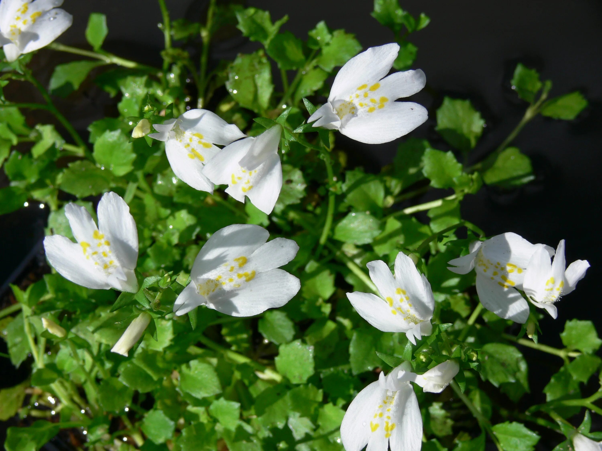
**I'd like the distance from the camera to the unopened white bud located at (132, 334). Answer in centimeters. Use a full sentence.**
Along the camera's viewing axis, the unopened white bud located at (132, 334) is 9.8 centimeters out.

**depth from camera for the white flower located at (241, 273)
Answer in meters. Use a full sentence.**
In this image, the depth of the white flower located at (241, 273) is roughly 0.104 meters.

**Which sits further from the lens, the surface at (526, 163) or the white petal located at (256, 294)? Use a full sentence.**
Of the white petal located at (256, 294) and the surface at (526, 163), the more remote from the camera is the surface at (526, 163).

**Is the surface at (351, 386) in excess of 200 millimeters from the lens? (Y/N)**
N

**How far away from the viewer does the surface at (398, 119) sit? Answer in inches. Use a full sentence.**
The distance from the camera to the surface at (398, 119) is 4.0 inches.

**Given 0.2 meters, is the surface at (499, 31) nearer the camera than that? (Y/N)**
Y

